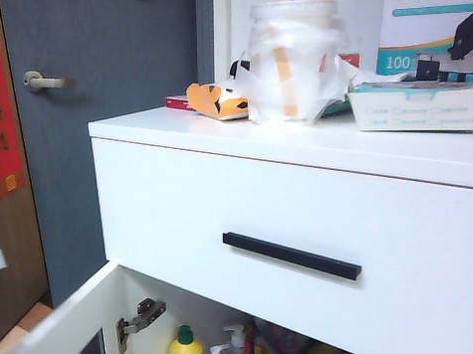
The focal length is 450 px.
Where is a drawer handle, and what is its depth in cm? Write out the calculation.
Location: (324, 264)
Edges: (223, 237), (359, 273)
Apparent size = √((359 - 223)² + (273 - 237)²) = 141 px
True size ≈ 14.5 cm
Depth = focal length × true size / apparent size = 450 × 14.5 / 141 = 46.3 cm
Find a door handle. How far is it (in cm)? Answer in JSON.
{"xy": [34, 82], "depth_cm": 121.4}
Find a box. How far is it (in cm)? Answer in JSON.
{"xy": [415, 104], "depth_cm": 42.6}
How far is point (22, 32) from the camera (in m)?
1.18
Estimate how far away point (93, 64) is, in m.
1.19
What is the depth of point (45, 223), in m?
1.40
